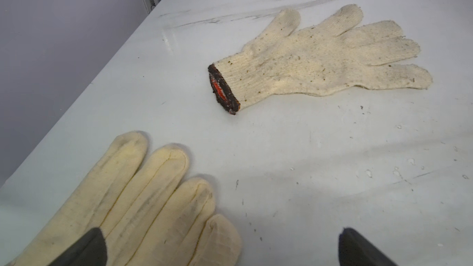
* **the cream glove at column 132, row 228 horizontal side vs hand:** Left
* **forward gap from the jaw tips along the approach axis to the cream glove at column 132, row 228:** 46 millimetres
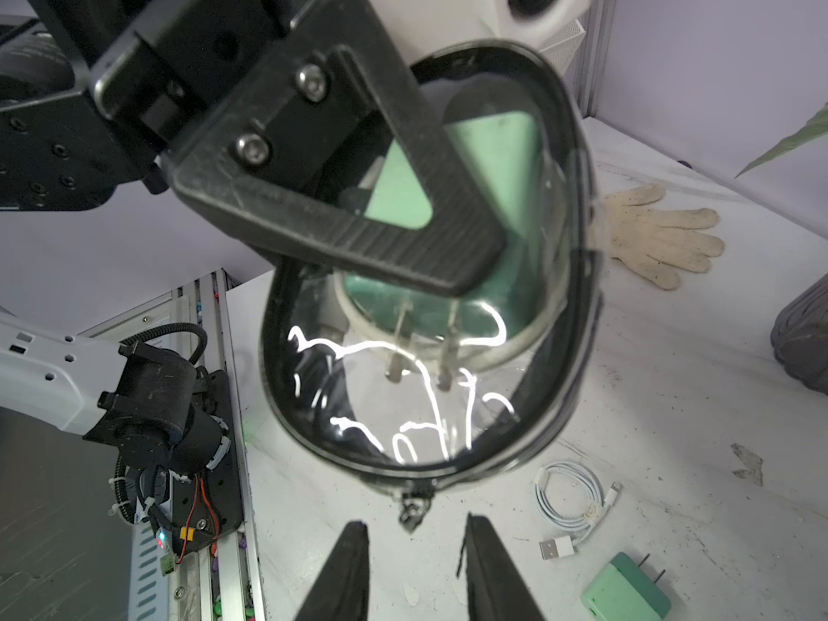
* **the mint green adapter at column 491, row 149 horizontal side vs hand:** Right
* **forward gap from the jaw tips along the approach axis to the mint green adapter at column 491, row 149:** 28 millimetres
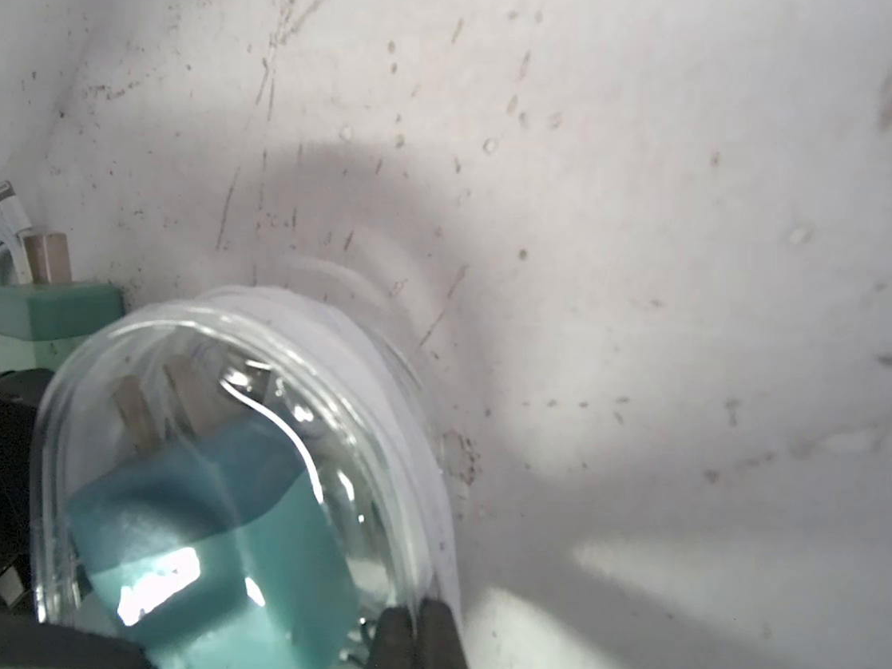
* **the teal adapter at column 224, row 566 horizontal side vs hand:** Left
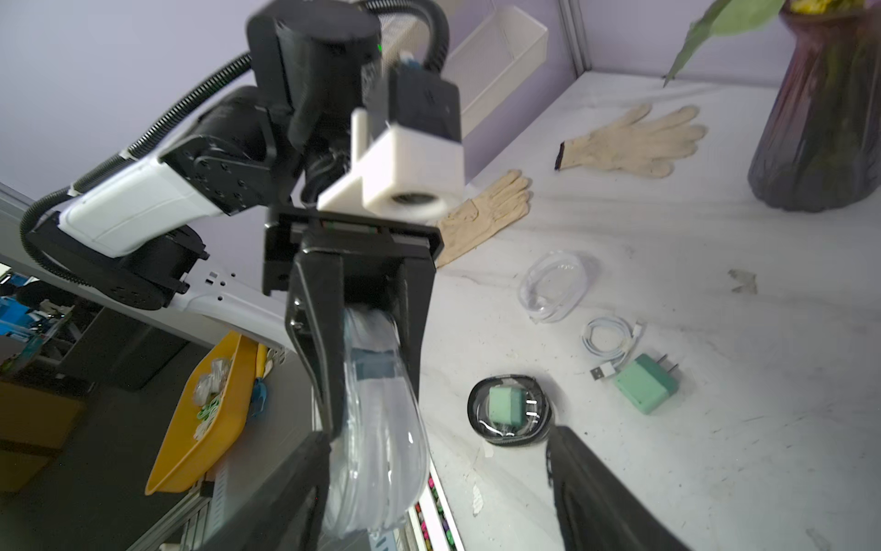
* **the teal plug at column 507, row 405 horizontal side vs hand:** Right
